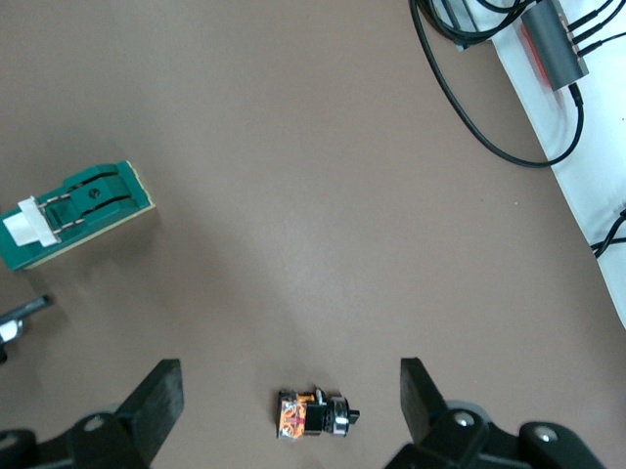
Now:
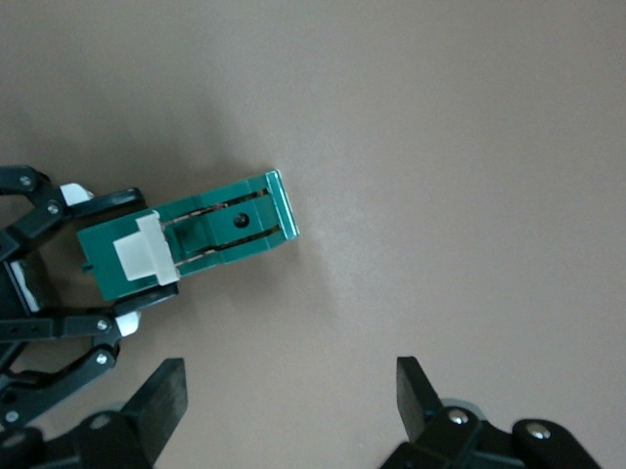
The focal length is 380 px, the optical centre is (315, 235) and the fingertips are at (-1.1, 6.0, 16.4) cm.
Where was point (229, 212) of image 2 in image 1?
[84, 189]
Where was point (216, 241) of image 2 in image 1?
[80, 211]
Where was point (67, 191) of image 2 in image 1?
out of view
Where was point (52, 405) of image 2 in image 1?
out of view
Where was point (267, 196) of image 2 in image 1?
[115, 175]
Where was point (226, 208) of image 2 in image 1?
[82, 186]
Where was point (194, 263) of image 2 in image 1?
[71, 231]
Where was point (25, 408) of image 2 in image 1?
out of view
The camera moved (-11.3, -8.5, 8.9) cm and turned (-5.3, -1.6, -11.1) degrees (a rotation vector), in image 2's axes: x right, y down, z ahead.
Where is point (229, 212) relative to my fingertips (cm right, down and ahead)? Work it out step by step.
Match in image 1: (84, 189)
Lens distortion: small
Corrected for the turn = (84, 189) rotated by (5.3, 1.6, 11.1) degrees = (110, 111)
Parallax in x = 110 - 229 = -119 px
Pixels from centre = 110 - 315 = -205 px
Depth = (focal length * move right - pixels from centre * move ahead) / parallax = (380 * (-11.3) - (-205) * 8.9) / (-119) = (-4294 - (-1824.5)) / (-119) = -2469.5 / (-119) = 20.8 cm
Right of the camera = (x - centre x) * depth / focal length = (229 - 315) * 20.8 / 380 = -4.7 cm
Down from the camera = (y - centre y) * depth / focal length = (212 - 235) * 20.8 / 380 = -1.3 cm
From the fingertips = (right, down, depth) - fingertips = (-4.7, -1.3, 20.8) - (-1.1, 6.0, 16.4) = (-3.6, -7.3, 4.4) cm
Would closing now pinch that exact spot? no
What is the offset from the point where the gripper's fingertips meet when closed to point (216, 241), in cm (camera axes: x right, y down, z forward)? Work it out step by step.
Match in image 1: (80, 211)
Lens distortion: small
Corrected for the turn = (80, 211) rotated by (5.3, 1.6, 11.1) degrees = (103, 132)
Parallax in x = 103 - 216 = -113 px
Pixels from centre = 103 - 315 = -212 px
Depth = (focal length * move right - pixels from centre * move ahead) / parallax = (380 * (-11.3) - (-212) * 8.9) / (-113) = (-4294 - (-1886.8)) / (-113) = -2407.2 / (-113) = 21.3 cm
Right of the camera = (x - centre x) * depth / focal length = (216 - 315) * 21.3 / 380 = -5.5 cm
Down from the camera = (y - centre y) * depth / focal length = (241 - 235) * 21.3 / 380 = 0.3 cm
From the fingertips = (right, down, depth) - fingertips = (-5.5, 0.3, 21.3) - (-1.1, 6.0, 16.4) = (-4.4, -5.7, 4.9) cm
Would closing now pinch that exact spot? no
